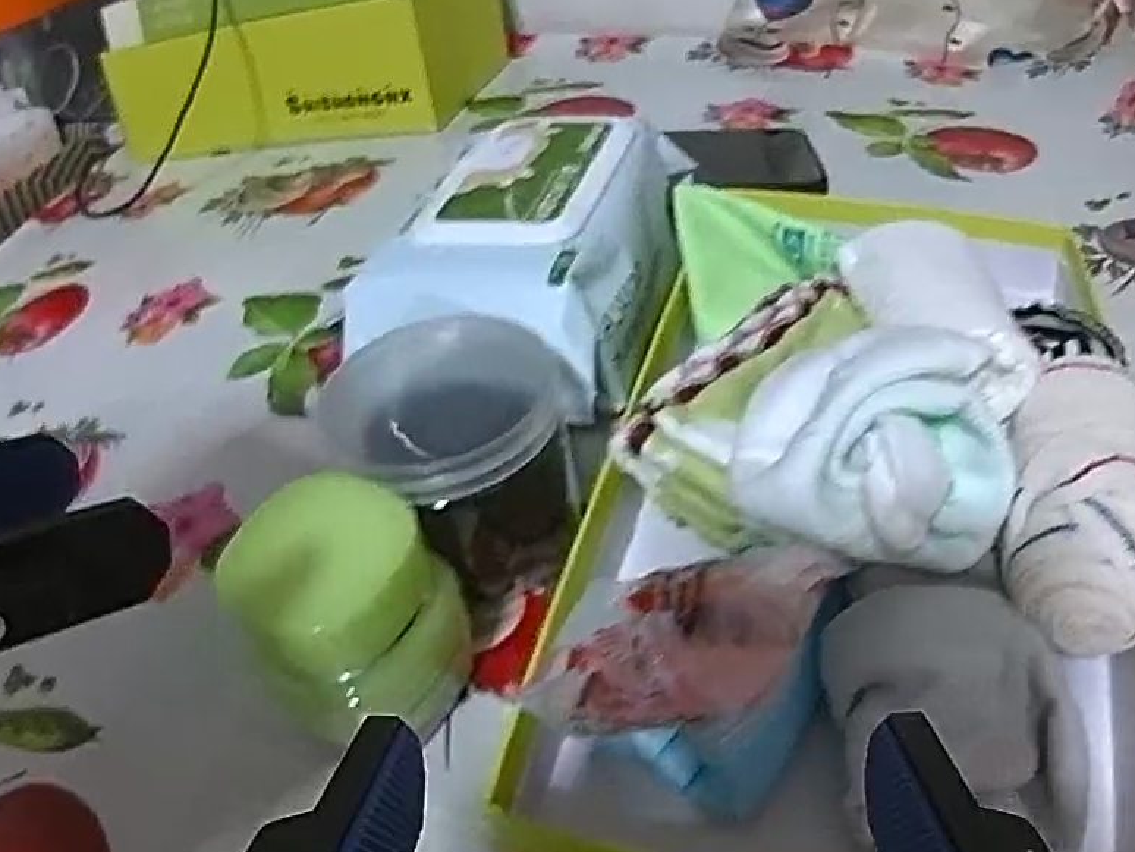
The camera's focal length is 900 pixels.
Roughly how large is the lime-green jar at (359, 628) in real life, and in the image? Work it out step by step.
True size ≈ 7.2 cm
Opposite edges: (272, 495), (427, 732)
Apparent size = √((427 − 272)² + (732 − 495)²) = 283 px
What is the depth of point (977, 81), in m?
0.55
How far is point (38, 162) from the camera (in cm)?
58.5
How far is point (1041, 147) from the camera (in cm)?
46.2
